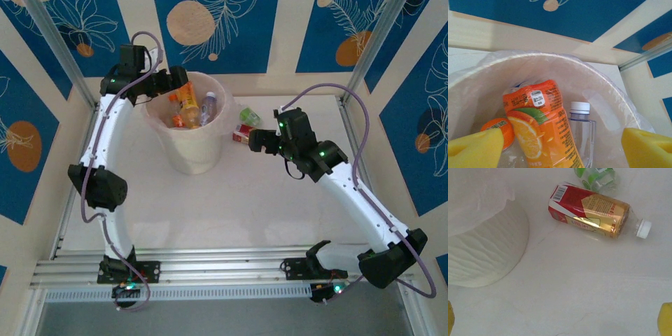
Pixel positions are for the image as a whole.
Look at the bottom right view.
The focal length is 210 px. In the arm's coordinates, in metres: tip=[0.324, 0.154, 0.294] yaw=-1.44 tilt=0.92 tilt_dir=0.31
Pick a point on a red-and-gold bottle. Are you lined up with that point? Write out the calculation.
Red-and-gold bottle: at (590, 210)
Going straight down, the gripper lands at: (592, 327)
Gap right in the image ≈ 0.014 m
Gap up in the image ≈ 0.181 m
Image right, in the arm's axes = (cos(yaw), sin(yaw)) = (cos(-1.44), sin(-1.44)) = (0.130, -0.991)
Image up, in the arm's axes = (-sin(yaw), cos(yaw)) = (0.991, 0.130)
Move = gap right × image right + gap up × image up = 0.014 × (0.130, -0.991) + 0.181 × (0.991, 0.130) = (0.181, 0.010) m
New position = tip + move = (0.324, 0.154) + (0.181, 0.010) = (0.505, 0.164) m
Distance to move = √(0.181² + 0.010²) = 0.181 m
Lined up (within 0.02 m)? 0.181 ≥ 0.02, so no
